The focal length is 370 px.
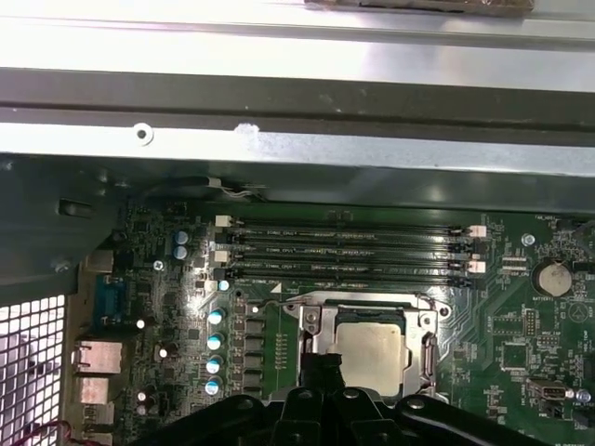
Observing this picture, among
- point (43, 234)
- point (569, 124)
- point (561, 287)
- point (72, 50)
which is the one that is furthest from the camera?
point (72, 50)

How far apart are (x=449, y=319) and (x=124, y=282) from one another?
201mm

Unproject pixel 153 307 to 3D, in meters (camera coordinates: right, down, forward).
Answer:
(-0.087, 0.049, 0.225)

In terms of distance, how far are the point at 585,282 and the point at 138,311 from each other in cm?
27.8

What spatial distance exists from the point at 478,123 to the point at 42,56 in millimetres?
291

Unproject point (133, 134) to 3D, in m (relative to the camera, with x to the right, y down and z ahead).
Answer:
(-0.035, -0.020, 0.080)

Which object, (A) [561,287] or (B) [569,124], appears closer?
(B) [569,124]

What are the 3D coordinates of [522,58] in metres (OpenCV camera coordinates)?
(0.162, -0.120, 0.259)

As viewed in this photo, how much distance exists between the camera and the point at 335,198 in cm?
20.3

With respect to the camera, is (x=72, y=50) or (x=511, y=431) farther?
(x=72, y=50)

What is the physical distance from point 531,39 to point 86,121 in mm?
300

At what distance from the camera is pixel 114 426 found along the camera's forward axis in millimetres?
212

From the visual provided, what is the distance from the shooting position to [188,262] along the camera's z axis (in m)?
0.23

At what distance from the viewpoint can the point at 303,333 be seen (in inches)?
8.65

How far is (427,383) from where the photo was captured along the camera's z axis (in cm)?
21.9

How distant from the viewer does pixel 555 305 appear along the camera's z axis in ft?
0.74

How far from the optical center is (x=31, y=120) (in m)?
0.08

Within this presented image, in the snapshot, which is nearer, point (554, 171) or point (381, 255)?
point (554, 171)

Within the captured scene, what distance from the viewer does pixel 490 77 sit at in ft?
0.85

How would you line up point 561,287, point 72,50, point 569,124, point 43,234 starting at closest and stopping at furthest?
point 569,124 → point 43,234 → point 561,287 → point 72,50

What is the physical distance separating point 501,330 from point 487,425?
150 mm

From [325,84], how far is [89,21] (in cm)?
25.7

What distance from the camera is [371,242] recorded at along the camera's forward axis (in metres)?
0.23
